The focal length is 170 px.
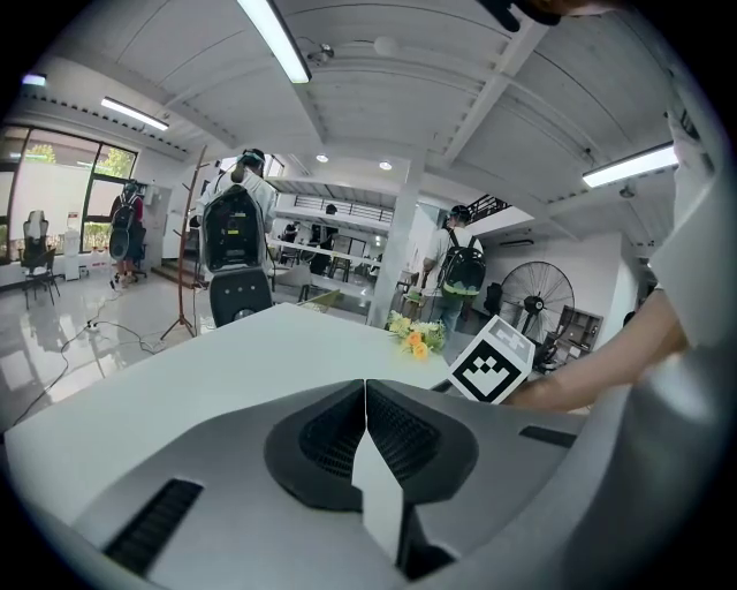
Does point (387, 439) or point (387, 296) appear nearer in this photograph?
point (387, 439)

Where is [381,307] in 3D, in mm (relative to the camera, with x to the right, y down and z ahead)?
(215, 147, 2547)

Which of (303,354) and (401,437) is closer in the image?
(401,437)

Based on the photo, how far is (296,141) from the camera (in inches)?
83.71

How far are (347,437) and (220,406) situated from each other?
237 mm

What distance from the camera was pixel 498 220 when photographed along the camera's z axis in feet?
11.077

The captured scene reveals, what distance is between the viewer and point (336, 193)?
2138 millimetres

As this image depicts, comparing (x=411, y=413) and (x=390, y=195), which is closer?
(x=411, y=413)

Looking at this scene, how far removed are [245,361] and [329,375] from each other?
17.3 centimetres

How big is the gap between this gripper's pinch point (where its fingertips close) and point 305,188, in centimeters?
269.3

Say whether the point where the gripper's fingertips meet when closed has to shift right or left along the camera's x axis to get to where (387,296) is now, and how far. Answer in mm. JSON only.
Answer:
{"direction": "right", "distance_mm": 288}

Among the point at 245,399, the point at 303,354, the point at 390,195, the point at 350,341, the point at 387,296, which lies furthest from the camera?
the point at 387,296

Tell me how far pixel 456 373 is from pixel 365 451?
16.0cm

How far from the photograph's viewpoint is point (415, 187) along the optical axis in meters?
2.175

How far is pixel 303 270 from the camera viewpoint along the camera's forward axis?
1961 mm

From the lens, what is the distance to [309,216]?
6.627 feet

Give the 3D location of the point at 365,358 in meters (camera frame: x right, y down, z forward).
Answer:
(-0.004, 0.156, 0.423)

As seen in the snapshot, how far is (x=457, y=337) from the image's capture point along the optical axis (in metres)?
2.695

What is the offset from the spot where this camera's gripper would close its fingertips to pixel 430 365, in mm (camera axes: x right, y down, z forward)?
(165, 136, 334)

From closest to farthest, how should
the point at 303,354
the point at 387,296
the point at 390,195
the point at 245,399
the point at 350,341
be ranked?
1. the point at 245,399
2. the point at 303,354
3. the point at 350,341
4. the point at 390,195
5. the point at 387,296

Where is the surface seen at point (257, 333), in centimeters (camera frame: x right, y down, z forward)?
(-28.4, 9.4, 40.2)

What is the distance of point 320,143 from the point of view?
2098mm

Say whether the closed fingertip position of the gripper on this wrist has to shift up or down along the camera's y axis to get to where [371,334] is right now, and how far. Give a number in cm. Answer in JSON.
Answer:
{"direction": "down", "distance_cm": 7.2}

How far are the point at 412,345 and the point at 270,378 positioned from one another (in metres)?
0.349

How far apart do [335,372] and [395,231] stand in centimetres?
232.1

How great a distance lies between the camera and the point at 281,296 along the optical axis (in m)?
1.853
